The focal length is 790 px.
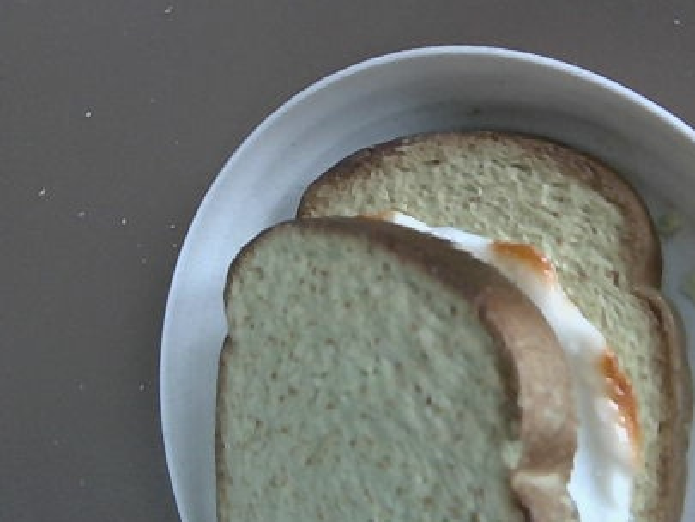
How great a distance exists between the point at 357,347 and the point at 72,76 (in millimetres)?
197

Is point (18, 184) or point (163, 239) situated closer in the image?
point (163, 239)

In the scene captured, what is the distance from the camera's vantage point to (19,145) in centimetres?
34.1

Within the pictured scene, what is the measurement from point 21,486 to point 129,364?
9.4 centimetres

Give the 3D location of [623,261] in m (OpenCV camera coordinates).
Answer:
(0.066, 0.000, 0.185)

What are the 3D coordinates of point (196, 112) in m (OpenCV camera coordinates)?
(-0.053, -0.053, 0.284)

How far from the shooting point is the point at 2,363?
0.36 metres

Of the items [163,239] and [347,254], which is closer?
[347,254]

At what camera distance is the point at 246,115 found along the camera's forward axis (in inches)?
10.65

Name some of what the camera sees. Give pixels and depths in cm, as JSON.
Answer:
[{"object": "fried egg", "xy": [589, 373], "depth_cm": 18.1}, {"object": "bread slice", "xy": [512, 184], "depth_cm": 19.7}]

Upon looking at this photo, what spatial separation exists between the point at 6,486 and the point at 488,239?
0.27 m

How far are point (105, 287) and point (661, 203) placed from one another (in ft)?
0.71

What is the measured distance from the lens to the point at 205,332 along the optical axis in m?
0.27

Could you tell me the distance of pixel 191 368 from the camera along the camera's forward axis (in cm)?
26.9

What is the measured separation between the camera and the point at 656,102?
19.2 cm

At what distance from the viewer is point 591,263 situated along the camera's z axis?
0.615 ft

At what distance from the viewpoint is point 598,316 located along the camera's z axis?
0.19 meters

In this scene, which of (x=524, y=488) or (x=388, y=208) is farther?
(x=388, y=208)
